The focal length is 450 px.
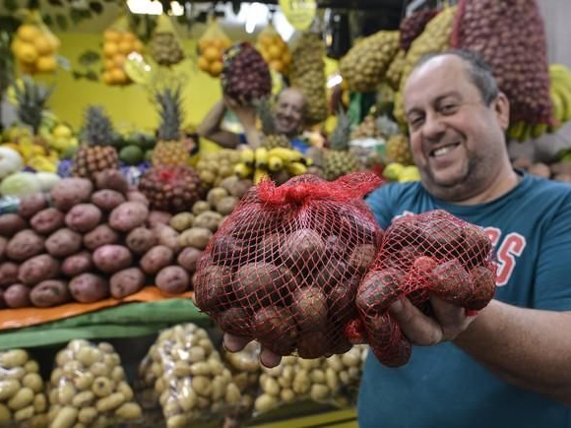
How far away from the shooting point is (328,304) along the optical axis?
0.89m

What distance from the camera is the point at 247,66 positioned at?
10.5ft

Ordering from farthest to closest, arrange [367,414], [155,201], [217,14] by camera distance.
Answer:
[217,14] → [155,201] → [367,414]

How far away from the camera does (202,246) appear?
2390mm

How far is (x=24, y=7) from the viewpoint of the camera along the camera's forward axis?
4419 mm

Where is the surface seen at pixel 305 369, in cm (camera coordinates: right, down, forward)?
(10, 78, 223)

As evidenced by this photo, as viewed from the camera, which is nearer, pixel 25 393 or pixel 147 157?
pixel 25 393

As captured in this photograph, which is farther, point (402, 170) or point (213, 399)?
point (402, 170)

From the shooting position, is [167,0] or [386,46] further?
[167,0]

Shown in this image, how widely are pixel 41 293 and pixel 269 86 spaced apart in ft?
6.57

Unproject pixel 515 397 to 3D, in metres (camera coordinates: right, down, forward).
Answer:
(0.71, 0.57, 1.37)

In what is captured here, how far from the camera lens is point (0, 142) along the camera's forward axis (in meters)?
3.55

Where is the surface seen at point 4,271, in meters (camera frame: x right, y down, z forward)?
(-1.39, 0.28, 2.25)

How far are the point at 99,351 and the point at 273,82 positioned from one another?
2275 millimetres

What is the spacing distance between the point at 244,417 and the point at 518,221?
5.08ft

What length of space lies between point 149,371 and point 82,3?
410cm

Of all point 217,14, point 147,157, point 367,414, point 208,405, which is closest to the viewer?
point 367,414

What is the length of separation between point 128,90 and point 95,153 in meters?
8.59

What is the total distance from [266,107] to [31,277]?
5.55 ft

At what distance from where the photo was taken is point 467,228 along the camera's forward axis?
89 centimetres

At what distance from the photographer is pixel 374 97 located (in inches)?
159

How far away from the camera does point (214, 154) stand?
2.95 meters

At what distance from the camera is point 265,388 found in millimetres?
2204
